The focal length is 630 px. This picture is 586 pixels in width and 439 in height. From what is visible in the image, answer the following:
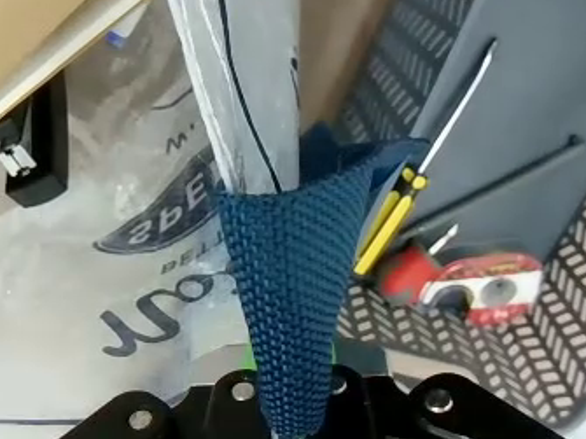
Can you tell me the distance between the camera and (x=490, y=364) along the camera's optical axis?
42.8 centimetres

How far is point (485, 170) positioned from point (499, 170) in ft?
0.037

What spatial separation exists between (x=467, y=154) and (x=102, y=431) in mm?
357

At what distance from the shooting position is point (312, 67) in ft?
1.276

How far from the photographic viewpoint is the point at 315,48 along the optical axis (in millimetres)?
383

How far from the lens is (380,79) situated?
341 millimetres

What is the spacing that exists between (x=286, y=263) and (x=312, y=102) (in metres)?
0.317

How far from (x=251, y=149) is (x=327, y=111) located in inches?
12.37

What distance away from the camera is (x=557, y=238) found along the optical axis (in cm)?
45.7

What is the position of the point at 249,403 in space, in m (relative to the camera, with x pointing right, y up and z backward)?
(-0.007, -0.031, -0.102)

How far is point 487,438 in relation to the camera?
0.092m

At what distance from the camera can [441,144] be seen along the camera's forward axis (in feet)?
1.326

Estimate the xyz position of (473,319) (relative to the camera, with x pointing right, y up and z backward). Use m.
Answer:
(0.130, -0.073, -0.441)

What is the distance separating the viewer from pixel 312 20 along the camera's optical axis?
1.230 ft

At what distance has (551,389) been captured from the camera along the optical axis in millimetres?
411

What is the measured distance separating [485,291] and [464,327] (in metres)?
0.031

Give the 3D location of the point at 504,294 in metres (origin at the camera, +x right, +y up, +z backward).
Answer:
(0.152, -0.055, -0.436)
